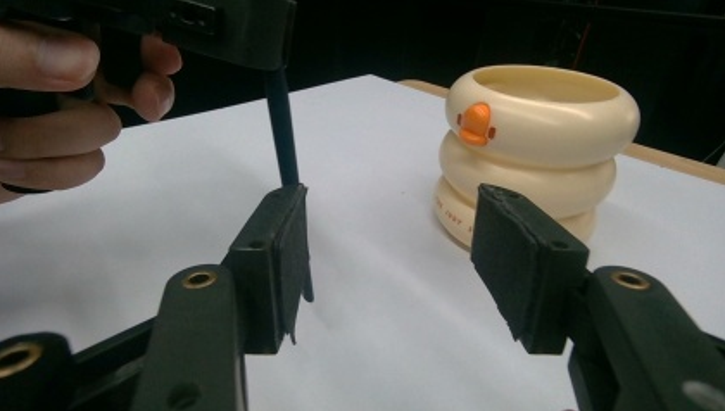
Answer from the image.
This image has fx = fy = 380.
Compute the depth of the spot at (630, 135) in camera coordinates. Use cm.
Its depth is about 19.2 cm.
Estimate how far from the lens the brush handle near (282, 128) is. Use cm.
Approximately 14.2 cm.
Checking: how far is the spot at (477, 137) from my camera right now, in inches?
I'd say 7.7 in.
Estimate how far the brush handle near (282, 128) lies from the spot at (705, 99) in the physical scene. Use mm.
Estimated: 1694 mm.
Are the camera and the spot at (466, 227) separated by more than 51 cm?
No.
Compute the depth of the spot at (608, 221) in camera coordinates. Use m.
Somewhere near 0.270 m.
